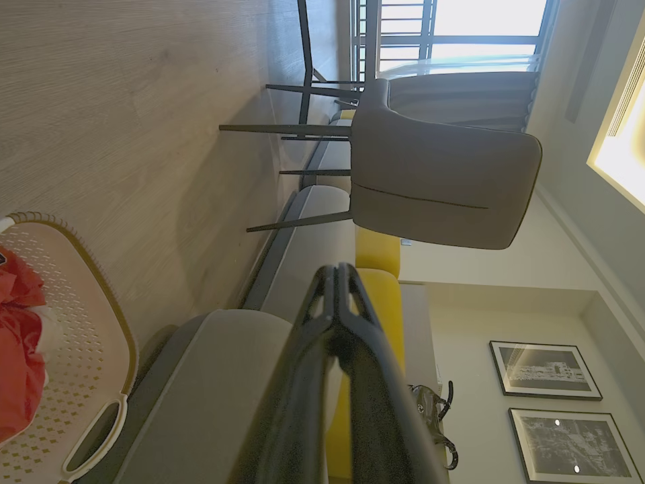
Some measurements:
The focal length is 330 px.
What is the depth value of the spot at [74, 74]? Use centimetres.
54.8
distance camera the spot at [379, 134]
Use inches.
39.2
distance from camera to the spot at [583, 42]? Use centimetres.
283.0
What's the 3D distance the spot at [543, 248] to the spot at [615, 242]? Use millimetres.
536
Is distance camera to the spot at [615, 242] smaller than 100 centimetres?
No
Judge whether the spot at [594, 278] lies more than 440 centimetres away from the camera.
No
